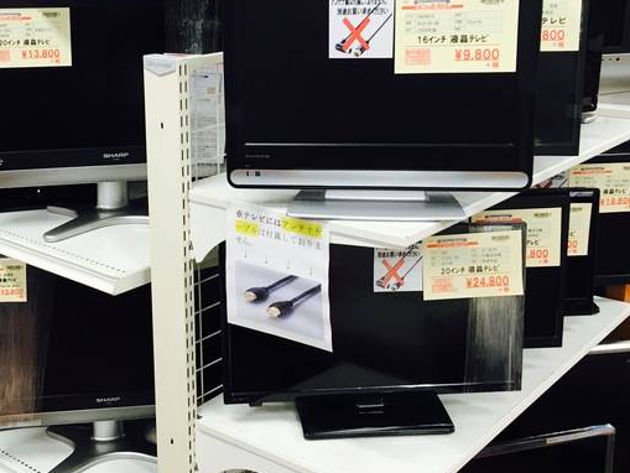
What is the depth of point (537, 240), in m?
1.531
